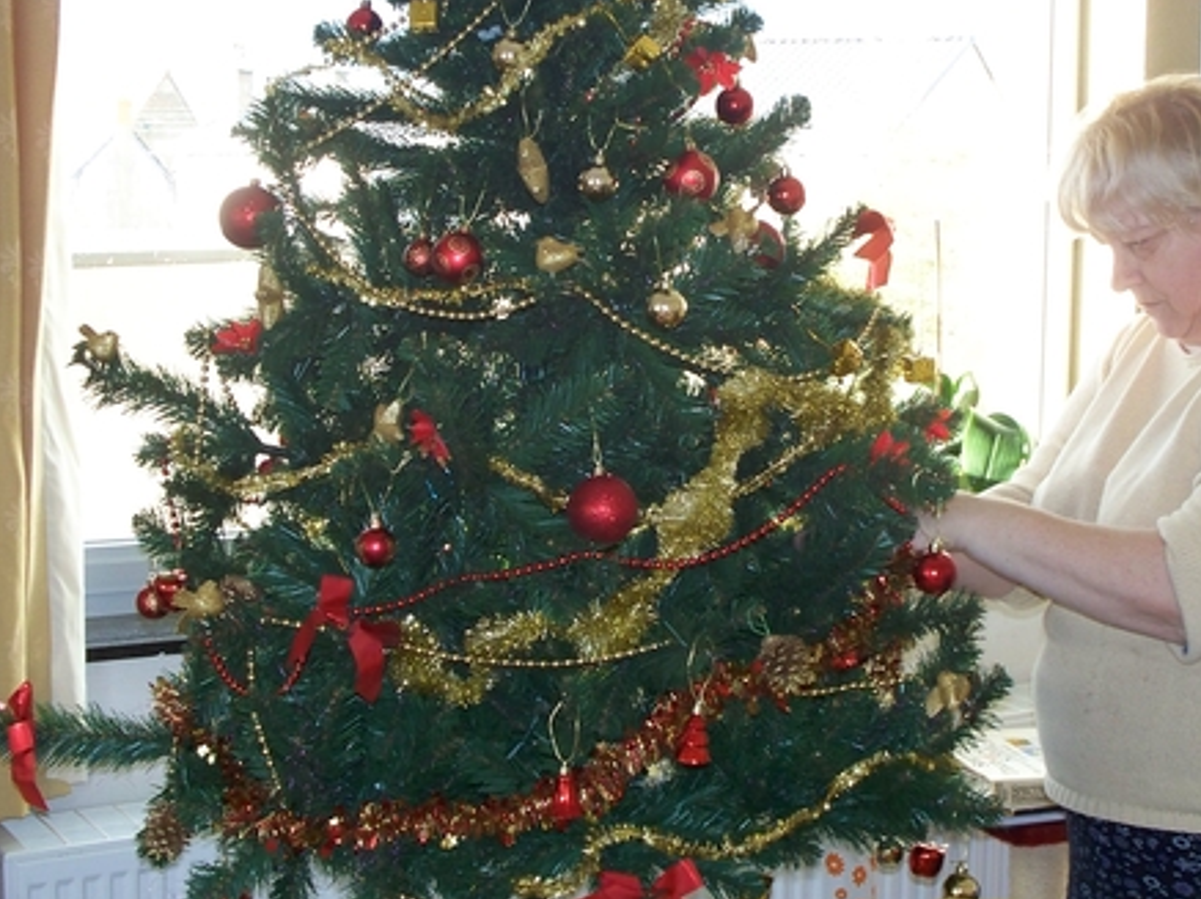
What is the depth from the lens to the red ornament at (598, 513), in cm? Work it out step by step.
Edge pixels: (566, 509), (639, 509)
Real size across the view ≈ 6.2 cm
Size in pixels = 639 − 566 = 73 px
Focal length ≈ 2230 px
Distance = focal length × real size ÷ size in pixels = 2230 × 6.2 ÷ 73 = 189.4 cm
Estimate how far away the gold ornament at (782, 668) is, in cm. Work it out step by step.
Edge pixels: (756, 664), (817, 664)
Real size across the view ≈ 5.3 cm
Size in pixels = 817 − 756 = 61 px
Distance = focal length × real size ÷ size in pixels = 2230 × 5.3 ÷ 61 = 193.8 cm
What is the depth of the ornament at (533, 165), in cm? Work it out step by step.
Edge pixels: (526, 136), (539, 203)
Real size across the view ≈ 6.3 cm
Size in pixels = √((539 − 526)² + (203 − 136)²) = 68 px
Distance = focal length × real size ÷ size in pixels = 2230 × 6.3 ÷ 68 = 206.6 cm
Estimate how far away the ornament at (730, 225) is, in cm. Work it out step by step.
Edge pixels: (711, 223), (747, 247)
Real size across the view ≈ 4.0 cm
Size in pixels = √((747 − 711)² + (247 − 223)²) = 43 px
Distance = focal length × real size ÷ size in pixels = 2230 × 4.0 ÷ 43 = 207.4 cm
